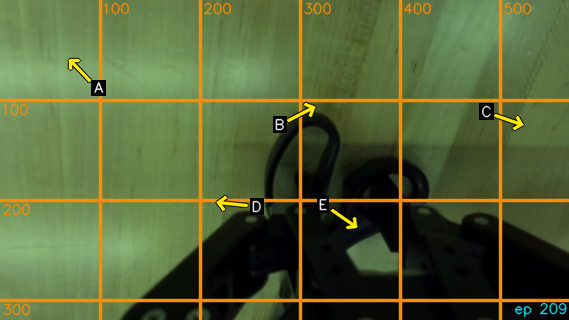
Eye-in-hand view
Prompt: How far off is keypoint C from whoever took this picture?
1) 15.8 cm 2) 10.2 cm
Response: 1

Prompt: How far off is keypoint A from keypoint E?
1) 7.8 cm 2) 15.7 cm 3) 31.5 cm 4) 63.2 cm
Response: 2

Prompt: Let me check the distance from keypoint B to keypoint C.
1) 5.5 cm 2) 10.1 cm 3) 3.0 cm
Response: 2

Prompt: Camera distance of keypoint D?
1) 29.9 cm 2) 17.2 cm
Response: 2

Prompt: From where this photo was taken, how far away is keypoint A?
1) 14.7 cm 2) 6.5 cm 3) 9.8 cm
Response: 1

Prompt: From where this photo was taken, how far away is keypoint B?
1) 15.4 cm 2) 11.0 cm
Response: 1

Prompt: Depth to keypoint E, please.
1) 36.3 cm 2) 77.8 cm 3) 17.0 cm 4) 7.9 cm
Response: 3

